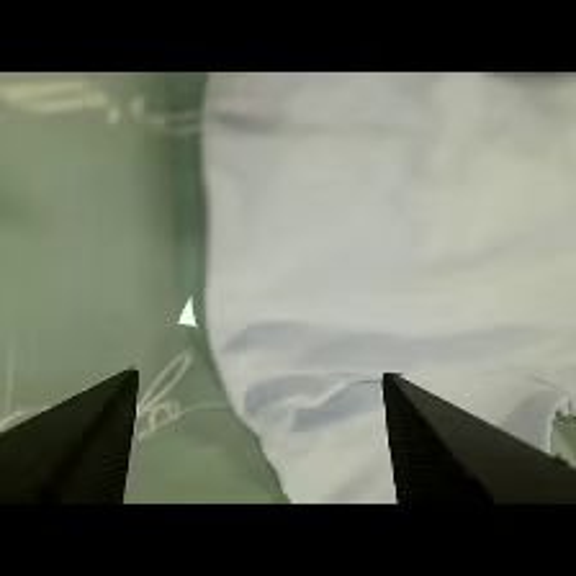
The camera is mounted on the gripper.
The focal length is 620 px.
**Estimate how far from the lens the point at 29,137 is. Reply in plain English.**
It's 16.1cm away.

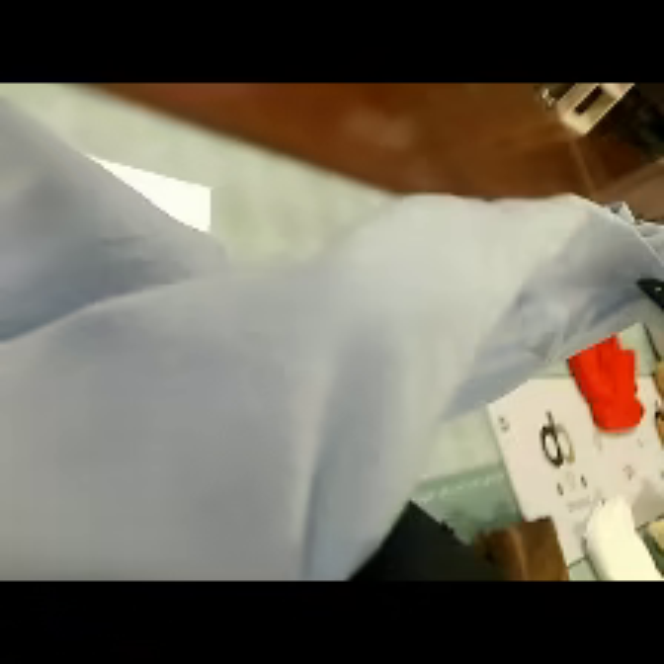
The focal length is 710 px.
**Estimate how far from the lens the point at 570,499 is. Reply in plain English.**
It's 106.3cm away.

